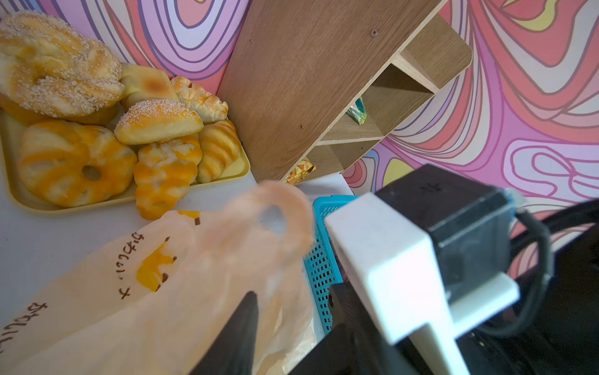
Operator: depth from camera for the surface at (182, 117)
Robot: Estimated at 31.8 cm.
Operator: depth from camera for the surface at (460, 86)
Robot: Estimated at 50.2 cm.
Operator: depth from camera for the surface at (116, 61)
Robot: Estimated at 29.0 cm.
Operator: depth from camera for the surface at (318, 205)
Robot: Estimated at 37.2 cm.
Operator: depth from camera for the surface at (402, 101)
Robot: Estimated at 52.6 cm.
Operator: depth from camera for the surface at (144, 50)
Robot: Estimated at 35.7 cm.
